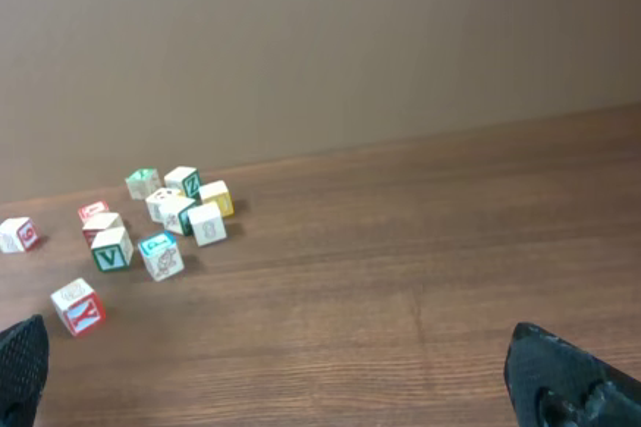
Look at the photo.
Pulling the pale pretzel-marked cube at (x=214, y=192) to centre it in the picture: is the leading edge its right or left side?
Right
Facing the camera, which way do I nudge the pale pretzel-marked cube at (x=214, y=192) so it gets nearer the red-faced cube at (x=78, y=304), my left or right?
Right
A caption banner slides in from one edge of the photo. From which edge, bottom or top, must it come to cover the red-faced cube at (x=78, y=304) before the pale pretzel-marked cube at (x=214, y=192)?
Bottom
